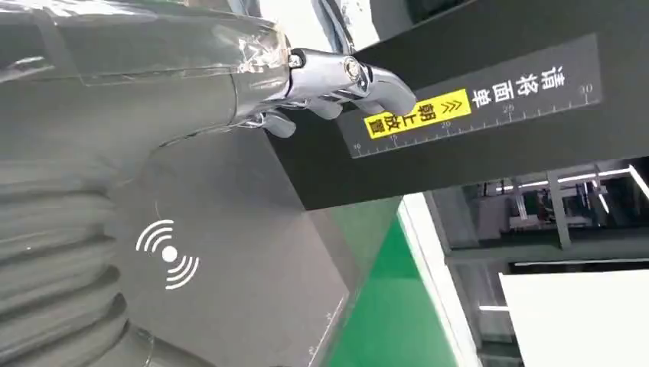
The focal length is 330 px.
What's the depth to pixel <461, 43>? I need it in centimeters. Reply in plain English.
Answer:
From where the picture was taken, pixel <461, 43> is about 23.4cm away.
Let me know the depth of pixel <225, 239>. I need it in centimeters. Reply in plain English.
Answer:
Pixel <225, 239> sits 29.1cm from the camera.
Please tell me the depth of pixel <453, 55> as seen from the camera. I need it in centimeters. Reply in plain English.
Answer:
The depth of pixel <453, 55> is 24.1cm.
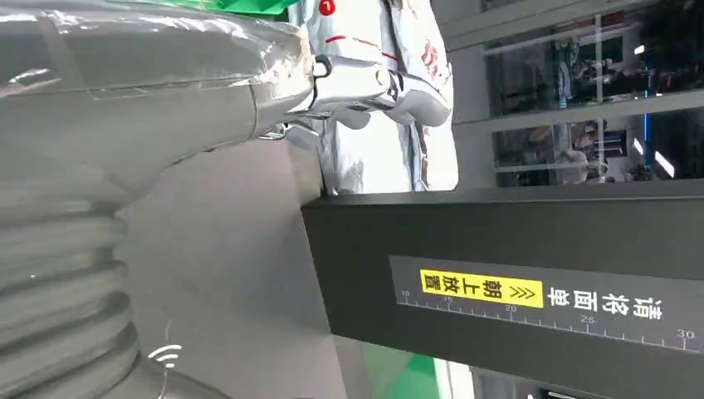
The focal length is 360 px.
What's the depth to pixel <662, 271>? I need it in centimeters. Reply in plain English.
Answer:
From where the picture was taken, pixel <662, 271> is about 19.7cm away.
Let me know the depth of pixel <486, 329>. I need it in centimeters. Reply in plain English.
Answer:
Pixel <486, 329> sits 26.8cm from the camera.
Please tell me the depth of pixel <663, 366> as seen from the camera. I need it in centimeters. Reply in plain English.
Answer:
The depth of pixel <663, 366> is 21.0cm.
